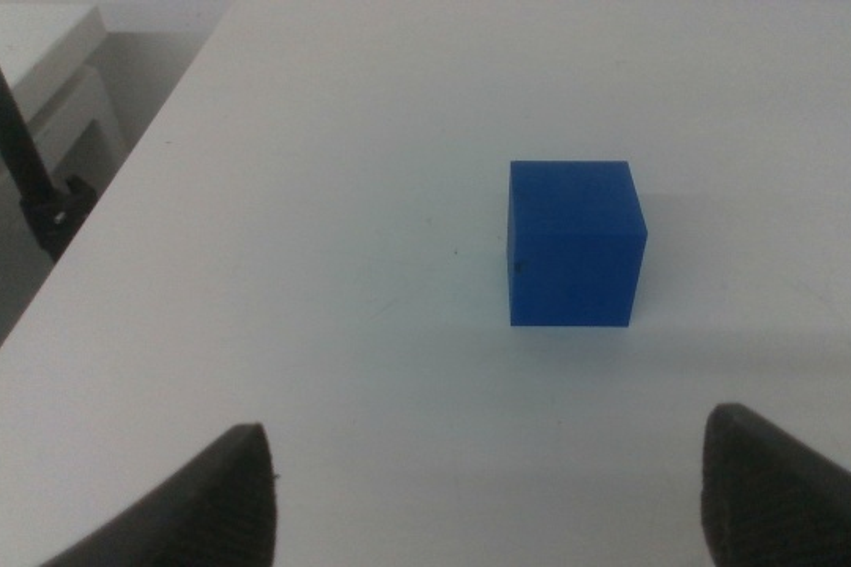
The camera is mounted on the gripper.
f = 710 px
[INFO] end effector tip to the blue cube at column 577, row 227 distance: 151 millimeters.
